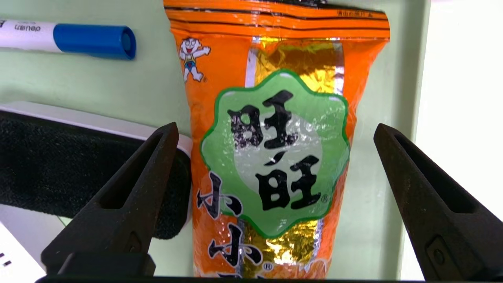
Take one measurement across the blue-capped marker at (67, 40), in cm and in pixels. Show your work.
Physical size: about 1.4 cm
Edges: (67, 52), (68, 24)
Size in pixels = sqrt((68 - 67)^2 + (52 - 24)^2) = 28 px
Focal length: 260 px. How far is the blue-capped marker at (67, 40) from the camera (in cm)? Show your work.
Distance from the camera = focal length * physical size / size in pixels = 260 * 1.4 / 28 = 13.0 cm
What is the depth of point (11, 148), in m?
0.136
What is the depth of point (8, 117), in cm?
13.2
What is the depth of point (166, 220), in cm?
14.1
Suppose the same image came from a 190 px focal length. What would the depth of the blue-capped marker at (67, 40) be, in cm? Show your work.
Distance from the camera = focal length * physical size / size in pixels = 190 * 1.4 / 28 = 9.5 cm
